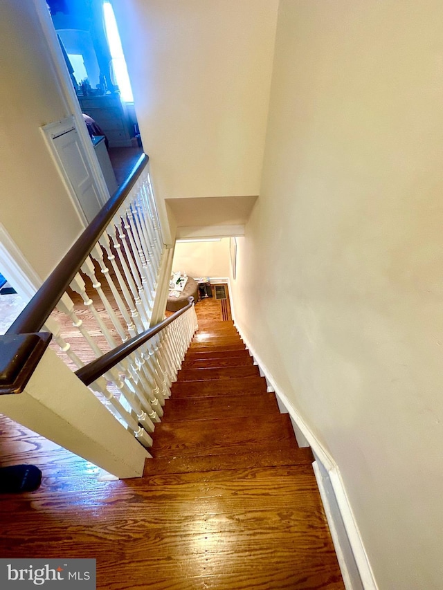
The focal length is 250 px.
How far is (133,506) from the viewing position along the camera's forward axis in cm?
106

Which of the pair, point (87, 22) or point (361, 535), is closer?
point (361, 535)

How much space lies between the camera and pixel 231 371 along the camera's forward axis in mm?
2287

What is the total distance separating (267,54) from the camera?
64.2 inches

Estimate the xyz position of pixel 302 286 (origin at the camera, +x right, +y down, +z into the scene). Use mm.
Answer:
(393, -40, 1205)

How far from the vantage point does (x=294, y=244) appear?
1.32 m

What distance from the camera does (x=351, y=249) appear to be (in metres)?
0.76

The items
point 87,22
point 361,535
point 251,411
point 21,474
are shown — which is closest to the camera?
point 361,535

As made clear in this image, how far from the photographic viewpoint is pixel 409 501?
0.60 meters

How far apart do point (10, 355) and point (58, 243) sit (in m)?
1.93

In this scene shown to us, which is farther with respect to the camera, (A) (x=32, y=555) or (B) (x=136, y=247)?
(B) (x=136, y=247)

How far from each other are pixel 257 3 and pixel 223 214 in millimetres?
1709

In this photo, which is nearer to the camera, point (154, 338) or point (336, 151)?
point (336, 151)

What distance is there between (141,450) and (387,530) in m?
0.96

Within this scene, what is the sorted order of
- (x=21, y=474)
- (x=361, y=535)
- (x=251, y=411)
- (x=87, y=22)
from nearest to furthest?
(x=361, y=535) → (x=21, y=474) → (x=251, y=411) → (x=87, y=22)

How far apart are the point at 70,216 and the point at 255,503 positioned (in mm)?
2508

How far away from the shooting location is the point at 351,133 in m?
0.75

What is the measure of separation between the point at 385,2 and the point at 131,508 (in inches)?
71.9

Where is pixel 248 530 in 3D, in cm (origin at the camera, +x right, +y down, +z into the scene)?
(11, 95, 100)

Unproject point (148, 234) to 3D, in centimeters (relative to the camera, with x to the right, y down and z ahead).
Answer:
(-61, -50, 209)

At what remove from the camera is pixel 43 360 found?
58 cm

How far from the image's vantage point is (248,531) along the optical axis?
1001mm

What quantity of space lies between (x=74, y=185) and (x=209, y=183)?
125 centimetres
